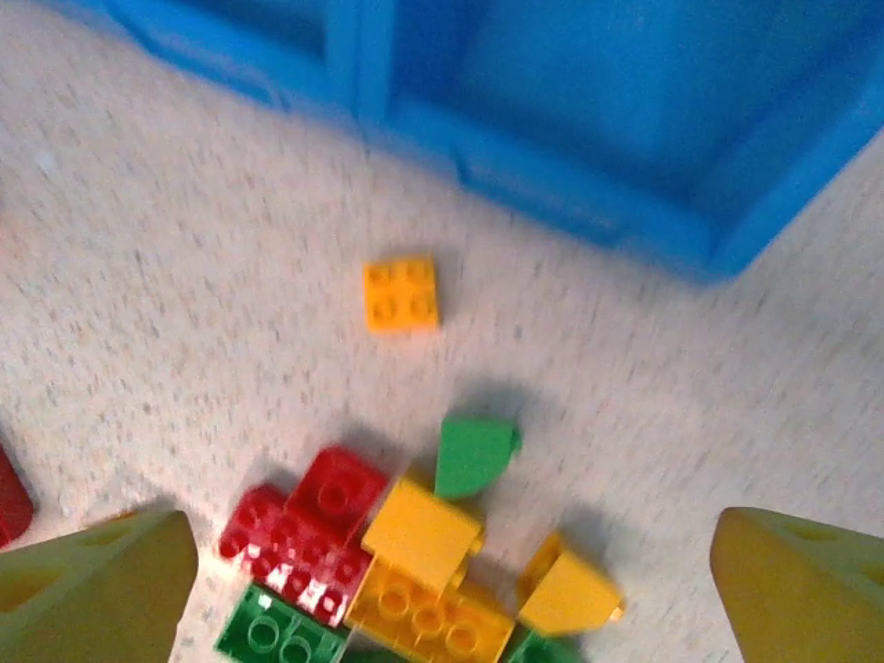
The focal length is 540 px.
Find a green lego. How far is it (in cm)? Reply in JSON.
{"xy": [477, 448], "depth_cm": 21.6}
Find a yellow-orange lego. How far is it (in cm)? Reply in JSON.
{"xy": [401, 286], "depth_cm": 23.5}
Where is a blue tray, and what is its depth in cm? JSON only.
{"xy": [667, 130], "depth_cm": 24.8}
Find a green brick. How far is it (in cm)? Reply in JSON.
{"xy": [522, 641], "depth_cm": 22.3}
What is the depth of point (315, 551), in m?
0.226
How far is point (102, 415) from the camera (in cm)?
26.0
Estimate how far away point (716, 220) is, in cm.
20.7
